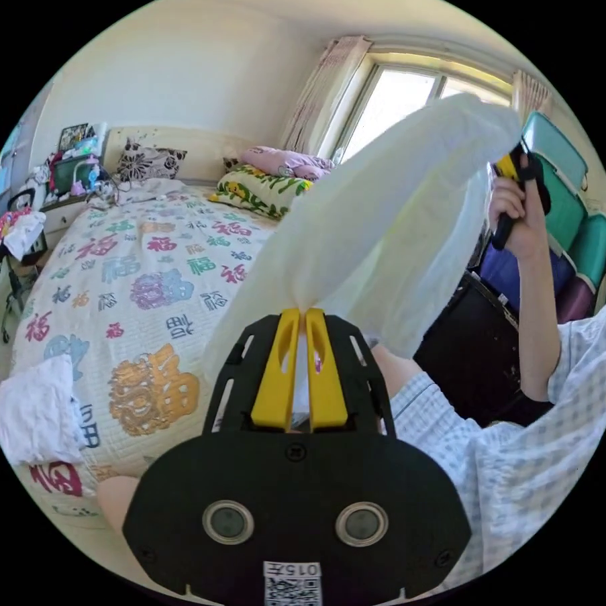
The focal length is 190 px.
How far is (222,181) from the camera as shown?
1324mm

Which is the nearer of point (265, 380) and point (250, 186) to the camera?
point (265, 380)

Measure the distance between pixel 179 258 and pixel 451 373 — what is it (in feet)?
3.538

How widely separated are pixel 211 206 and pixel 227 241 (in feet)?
2.002

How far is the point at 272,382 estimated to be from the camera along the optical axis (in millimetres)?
73

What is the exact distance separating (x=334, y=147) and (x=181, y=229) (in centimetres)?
173.4

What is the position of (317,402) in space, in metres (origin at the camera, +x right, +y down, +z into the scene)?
(0.005, 0.038, 0.066)

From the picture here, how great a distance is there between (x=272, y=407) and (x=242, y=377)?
1.9 cm

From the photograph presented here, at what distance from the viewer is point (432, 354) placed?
641mm

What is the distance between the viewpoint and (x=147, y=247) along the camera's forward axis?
1.826 ft

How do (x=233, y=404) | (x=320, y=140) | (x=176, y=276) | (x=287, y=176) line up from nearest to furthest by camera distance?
(x=233, y=404) < (x=176, y=276) < (x=287, y=176) < (x=320, y=140)

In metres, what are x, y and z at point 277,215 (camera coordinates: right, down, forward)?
(-0.189, -0.652, 1.318)

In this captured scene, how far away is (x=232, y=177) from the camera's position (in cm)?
128.6

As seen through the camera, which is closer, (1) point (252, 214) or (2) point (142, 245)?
(2) point (142, 245)

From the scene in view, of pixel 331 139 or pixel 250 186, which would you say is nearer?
pixel 250 186

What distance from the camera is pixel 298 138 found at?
152.3 centimetres

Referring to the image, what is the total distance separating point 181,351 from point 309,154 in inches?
77.69

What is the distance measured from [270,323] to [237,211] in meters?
1.344

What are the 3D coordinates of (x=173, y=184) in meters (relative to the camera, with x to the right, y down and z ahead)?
(-1.055, -0.975, 1.140)

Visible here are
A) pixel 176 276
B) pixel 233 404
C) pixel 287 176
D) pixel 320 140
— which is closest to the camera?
pixel 233 404

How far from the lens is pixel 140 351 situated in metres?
0.305

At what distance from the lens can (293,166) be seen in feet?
3.883

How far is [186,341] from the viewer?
37.2 cm
